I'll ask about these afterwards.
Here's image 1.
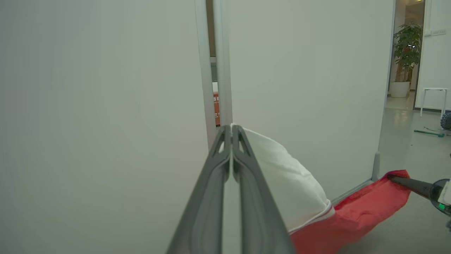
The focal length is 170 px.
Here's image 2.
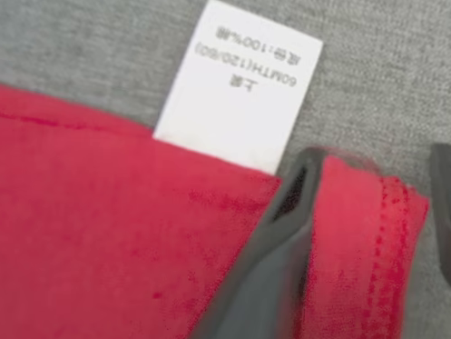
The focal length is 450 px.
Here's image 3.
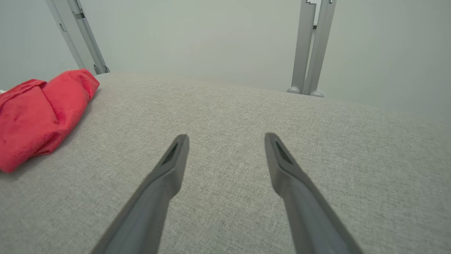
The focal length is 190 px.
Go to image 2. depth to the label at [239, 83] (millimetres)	97
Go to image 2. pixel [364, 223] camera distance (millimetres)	90
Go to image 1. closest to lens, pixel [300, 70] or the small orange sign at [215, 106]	small orange sign at [215, 106]
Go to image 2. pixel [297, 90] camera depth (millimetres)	96
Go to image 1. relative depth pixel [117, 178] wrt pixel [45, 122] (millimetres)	75
